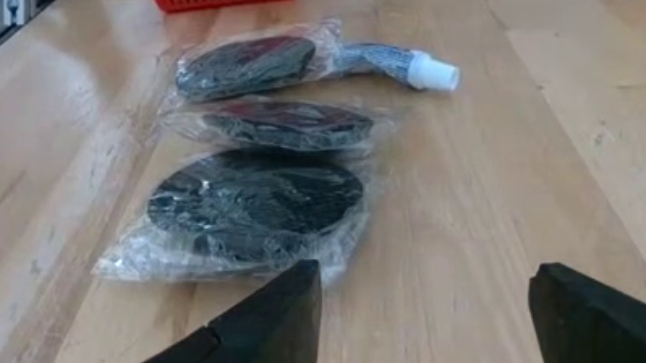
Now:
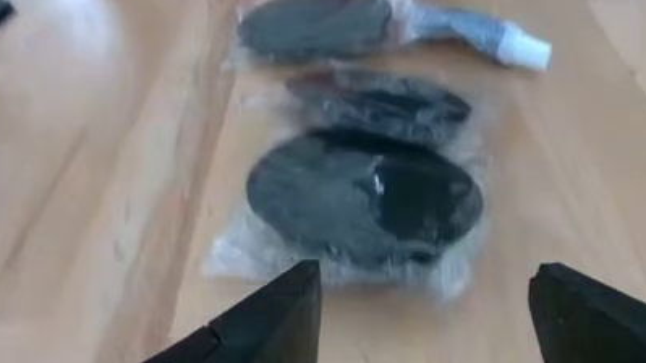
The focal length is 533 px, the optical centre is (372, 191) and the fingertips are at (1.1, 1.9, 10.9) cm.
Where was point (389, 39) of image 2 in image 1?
[310, 74]
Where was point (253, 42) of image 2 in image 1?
[187, 85]
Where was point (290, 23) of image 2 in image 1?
[222, 65]
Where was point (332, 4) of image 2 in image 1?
[262, 47]
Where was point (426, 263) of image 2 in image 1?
[302, 254]
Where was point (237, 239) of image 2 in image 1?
[137, 247]
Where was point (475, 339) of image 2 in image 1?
[352, 318]
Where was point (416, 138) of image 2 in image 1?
[312, 149]
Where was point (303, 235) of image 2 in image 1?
[198, 239]
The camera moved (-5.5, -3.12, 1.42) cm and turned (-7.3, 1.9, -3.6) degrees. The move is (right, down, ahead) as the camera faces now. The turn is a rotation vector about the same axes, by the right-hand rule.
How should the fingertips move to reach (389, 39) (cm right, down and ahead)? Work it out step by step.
In image 1: (310, 74)
Lens distortion: small
Without the rotation = (310, 74) rotated by (7.3, -1.9, 3.6) degrees = (299, -5)
Disparity in x = 299 − 389 = -90 px
Pixels from centre = 299 − 372 = -73 px
Depth = (focal length × move right − pixels from centre × move ahead) ÷ disparity = (533 × (-5.5) − (-73) × 1.42) ÷ (-90) = (-2931.5 − (-103.66)) ÷ (-90) = -2827.84 ÷ (-90) = 31.4 cm
Right of the camera = (x − centre x) × depth ÷ focal length = (389 − 372) × 31.4 ÷ 533 = 1.0 cm
Down from the camera = (y − centre y) × depth ÷ focal length = (39 − 191) × 31.4 ÷ 533 = -9.0 cm
Offset = (right, down, depth) − fingertips = (1.0, -9.0, 31.4) − (1.1, 1.9, 10.9) = (-0.1, -10.9, 20.5) cm
Would the fingertips close on that exact spot? no
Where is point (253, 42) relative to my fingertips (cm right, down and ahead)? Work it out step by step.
In image 1: (187, 85)
Lens distortion: small
Without the rotation = (187, 85) rotated by (7.3, -1.9, 3.6) degrees = (169, -2)
Disparity in x = 169 − 253 = -84 px
Pixels from centre = 169 − 372 = -203 px
Depth = (focal length × move right − pixels from centre × move ahead) ÷ disparity = (533 × (-5.5) − (-203) × 1.42) ÷ (-84) = (-2931.5 − (-288.26)) ÷ (-84) = -2643.24 ÷ (-84) = 31.5 cm
Right of the camera = (x − centre x) × depth ÷ focal length = (253 − 372) × 31.5 ÷ 533 = -7.0 cm
Down from the camera = (y − centre y) × depth ÷ focal length = (42 − 191) × 31.5 ÷ 533 = -8.8 cm
Offset = (right, down, depth) − fingertips = (-7.0, -8.8, 31.5) − (1.1, 1.9, 10.9) = (-8.1, -10.7, 20.6) cm
Would the fingertips close on that exact spot? no
